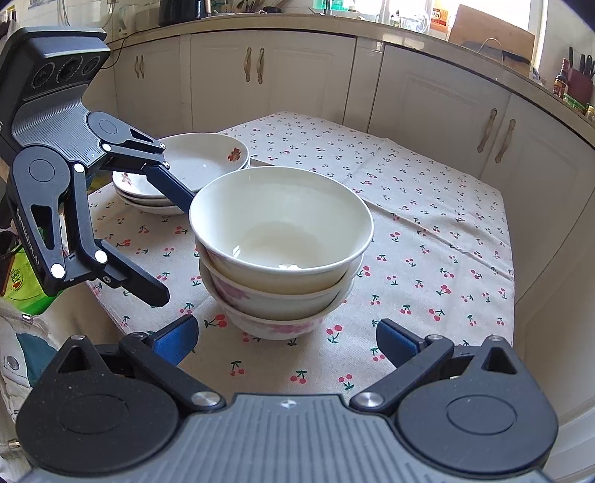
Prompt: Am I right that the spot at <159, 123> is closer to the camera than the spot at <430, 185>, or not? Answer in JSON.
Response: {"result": false}

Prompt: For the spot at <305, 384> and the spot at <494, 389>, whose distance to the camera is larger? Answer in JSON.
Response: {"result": "spot at <305, 384>"}

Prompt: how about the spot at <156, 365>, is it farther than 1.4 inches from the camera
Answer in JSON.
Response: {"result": true}

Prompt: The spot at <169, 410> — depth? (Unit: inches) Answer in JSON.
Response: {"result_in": 1.9}

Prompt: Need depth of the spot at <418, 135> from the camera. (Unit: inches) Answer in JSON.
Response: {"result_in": 27.5}

